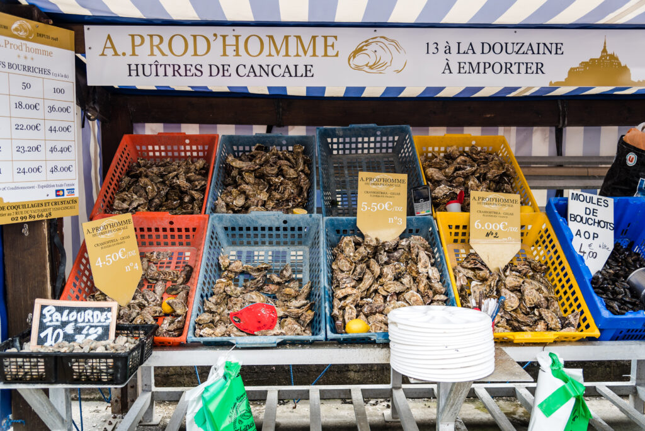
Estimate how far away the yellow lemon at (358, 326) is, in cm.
204.5
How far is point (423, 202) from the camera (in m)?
2.674
